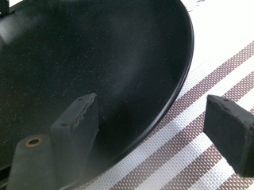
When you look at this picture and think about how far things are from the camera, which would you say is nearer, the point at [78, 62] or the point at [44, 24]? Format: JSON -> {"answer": "point at [78, 62]"}
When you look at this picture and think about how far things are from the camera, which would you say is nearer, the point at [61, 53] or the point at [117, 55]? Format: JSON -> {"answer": "point at [117, 55]"}
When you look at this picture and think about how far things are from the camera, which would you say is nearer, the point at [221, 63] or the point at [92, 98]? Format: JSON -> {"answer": "point at [92, 98]"}
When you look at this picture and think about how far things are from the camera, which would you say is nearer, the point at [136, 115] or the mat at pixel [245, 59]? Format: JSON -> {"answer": "point at [136, 115]"}
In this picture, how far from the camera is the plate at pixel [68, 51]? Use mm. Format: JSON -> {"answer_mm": 178}
